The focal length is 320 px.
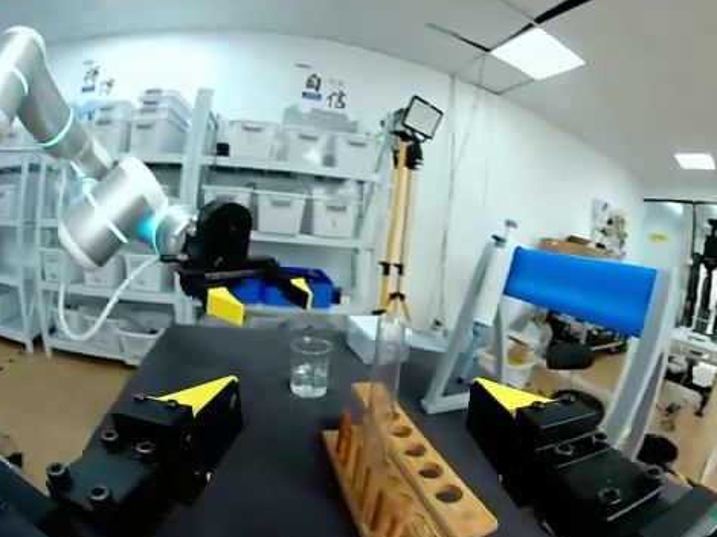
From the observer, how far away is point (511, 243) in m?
0.394

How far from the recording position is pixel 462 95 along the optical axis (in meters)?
2.661

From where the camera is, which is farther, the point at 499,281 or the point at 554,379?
the point at 554,379

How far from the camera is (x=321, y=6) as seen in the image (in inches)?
69.39

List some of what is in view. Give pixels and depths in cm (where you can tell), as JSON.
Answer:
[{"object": "glass beaker", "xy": [308, 365]}, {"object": "tube", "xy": [389, 356], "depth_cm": 21.7}, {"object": "rack", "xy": [411, 501]}]

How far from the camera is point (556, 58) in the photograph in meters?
1.789

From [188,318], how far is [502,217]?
286.7 centimetres

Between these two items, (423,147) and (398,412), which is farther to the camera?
(423,147)

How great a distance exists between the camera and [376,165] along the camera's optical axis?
2.009 meters

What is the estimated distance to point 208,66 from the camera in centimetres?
198.3

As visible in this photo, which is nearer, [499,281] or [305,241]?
[499,281]

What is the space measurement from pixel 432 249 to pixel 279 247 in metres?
1.283

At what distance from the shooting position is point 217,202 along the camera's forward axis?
14.12 inches

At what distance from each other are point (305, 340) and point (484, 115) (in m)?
3.096

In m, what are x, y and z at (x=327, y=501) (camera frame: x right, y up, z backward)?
(-0.031, -0.235, -0.262)

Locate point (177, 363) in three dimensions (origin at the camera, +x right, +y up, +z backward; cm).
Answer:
(-33.4, -17.6, -51.0)

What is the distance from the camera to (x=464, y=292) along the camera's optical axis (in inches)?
114.02

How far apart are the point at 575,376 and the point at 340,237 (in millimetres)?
2309
